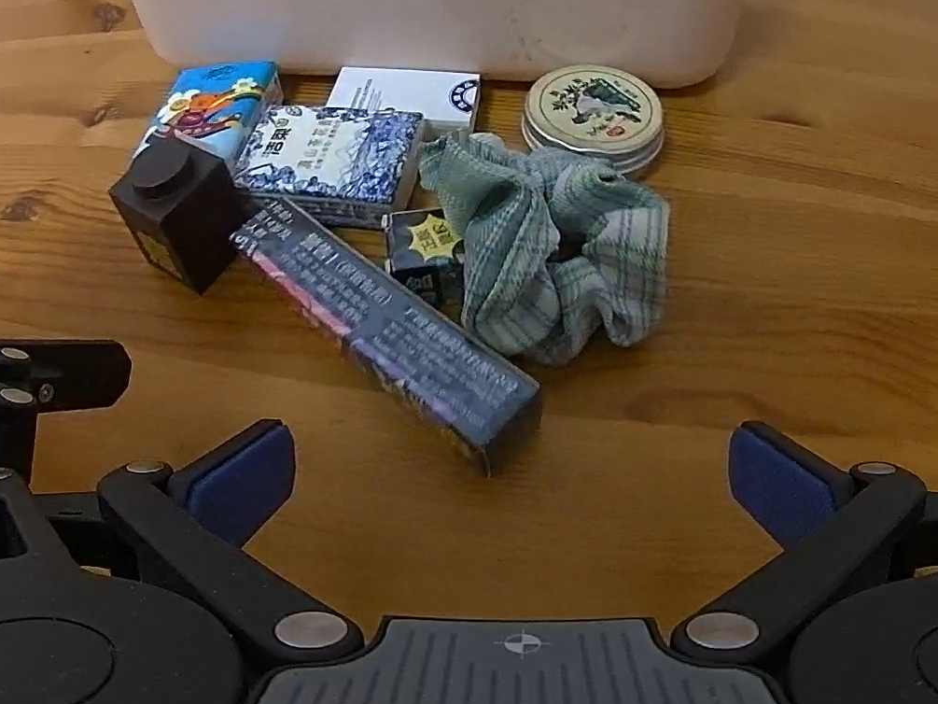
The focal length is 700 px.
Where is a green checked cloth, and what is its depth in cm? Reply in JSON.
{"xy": [554, 246], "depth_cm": 19.2}
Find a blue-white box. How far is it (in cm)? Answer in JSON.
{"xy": [335, 161], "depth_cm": 23.7}
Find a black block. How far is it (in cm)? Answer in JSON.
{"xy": [178, 207], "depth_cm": 20.4}
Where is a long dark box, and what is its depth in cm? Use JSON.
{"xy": [388, 333], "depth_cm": 19.3}
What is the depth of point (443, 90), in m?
0.273
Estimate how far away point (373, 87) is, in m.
0.274
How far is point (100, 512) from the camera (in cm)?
7.8
